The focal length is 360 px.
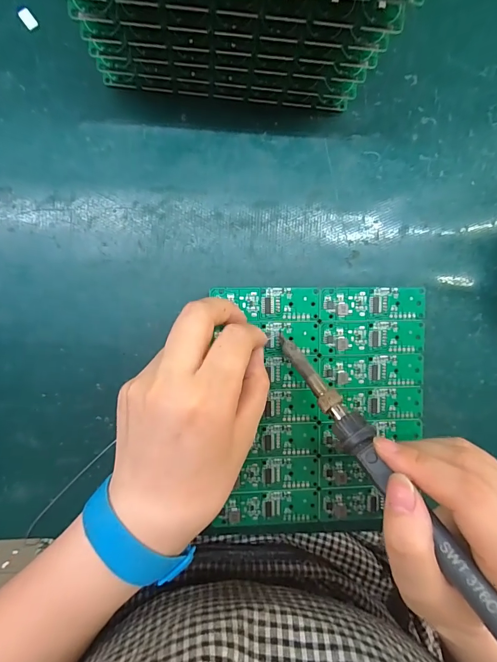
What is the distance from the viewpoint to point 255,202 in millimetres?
231

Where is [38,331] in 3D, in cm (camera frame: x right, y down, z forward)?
(-13.1, 0.0, 22.5)

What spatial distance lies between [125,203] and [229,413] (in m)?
0.149

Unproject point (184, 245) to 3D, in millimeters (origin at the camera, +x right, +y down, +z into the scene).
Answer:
(-41, -55, 230)

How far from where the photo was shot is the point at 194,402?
15.1 cm

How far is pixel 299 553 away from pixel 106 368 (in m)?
0.213

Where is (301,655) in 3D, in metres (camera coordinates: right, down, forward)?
(0.025, 0.155, 0.173)

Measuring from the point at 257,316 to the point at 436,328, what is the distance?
125 mm

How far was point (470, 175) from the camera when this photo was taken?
240mm

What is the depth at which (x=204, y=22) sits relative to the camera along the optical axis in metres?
0.169

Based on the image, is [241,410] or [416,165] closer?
[241,410]

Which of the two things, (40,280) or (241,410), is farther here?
(40,280)

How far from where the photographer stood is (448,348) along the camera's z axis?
0.815 feet

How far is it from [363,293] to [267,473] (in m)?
0.130

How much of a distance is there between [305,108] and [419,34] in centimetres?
8.8

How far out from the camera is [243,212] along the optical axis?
231mm

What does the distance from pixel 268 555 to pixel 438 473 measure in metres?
0.187

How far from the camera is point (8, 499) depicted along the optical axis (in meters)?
0.228

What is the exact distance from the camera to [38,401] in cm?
22.7

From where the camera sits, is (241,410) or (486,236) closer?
(241,410)

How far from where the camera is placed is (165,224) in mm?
228
